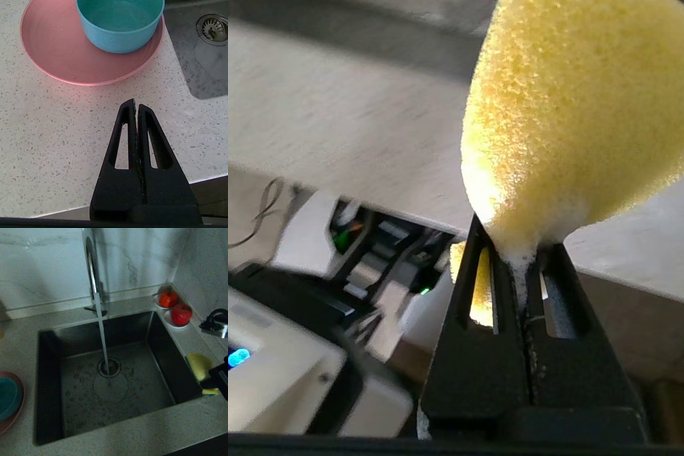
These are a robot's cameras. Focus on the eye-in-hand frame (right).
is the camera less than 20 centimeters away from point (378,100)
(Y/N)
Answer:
N
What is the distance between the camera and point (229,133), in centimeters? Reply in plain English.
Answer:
That's 31.8 centimeters.
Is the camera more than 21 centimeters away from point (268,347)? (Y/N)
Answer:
Y
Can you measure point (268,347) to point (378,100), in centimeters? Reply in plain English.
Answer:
Roughly 27.6 centimeters in a straight line.
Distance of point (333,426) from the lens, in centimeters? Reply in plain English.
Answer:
Looks like 42.5 centimeters.
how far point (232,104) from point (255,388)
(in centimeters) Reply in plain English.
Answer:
23.3 centimeters or so.
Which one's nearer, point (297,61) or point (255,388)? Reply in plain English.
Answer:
Point (297,61) sits closer.
